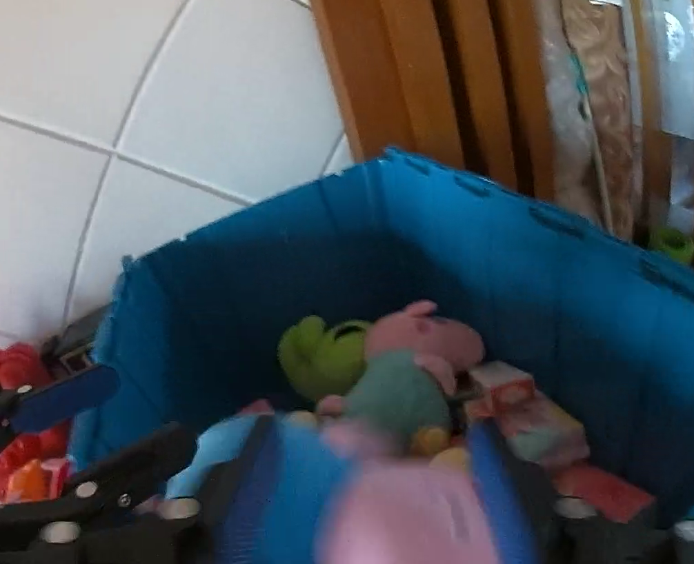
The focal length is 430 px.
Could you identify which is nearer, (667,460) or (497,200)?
(667,460)

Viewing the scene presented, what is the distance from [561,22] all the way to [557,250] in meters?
0.818

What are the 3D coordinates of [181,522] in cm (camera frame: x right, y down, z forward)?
(-3.5, 4.9, 7.3)

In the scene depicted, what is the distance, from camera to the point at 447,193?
0.422m

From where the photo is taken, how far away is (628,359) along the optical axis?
0.796ft

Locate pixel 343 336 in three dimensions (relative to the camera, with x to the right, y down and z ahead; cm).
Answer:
(-0.4, 6.0, 46.7)

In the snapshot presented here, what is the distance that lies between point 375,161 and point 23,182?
0.615 meters

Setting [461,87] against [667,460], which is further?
[461,87]

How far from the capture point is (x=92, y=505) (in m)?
0.092

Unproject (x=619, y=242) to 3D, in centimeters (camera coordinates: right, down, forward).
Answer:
(17.2, -2.8, 23.1)

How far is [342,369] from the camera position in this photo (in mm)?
441

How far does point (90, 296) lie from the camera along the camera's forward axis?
0.709m

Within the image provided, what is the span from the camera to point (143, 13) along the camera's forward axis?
1.863 ft

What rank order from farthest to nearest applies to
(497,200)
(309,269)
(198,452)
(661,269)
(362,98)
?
(362,98) → (309,269) → (497,200) → (661,269) → (198,452)

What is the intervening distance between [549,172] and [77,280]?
3.357ft

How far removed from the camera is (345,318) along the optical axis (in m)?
0.605

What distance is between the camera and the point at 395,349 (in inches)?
15.80

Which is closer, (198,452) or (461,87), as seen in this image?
(198,452)

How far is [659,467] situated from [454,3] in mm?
773

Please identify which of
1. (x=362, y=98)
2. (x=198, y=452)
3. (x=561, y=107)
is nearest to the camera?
(x=198, y=452)

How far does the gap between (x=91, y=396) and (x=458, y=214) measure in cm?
35.9

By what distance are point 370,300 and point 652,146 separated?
1007 millimetres

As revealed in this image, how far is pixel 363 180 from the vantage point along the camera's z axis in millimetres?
557
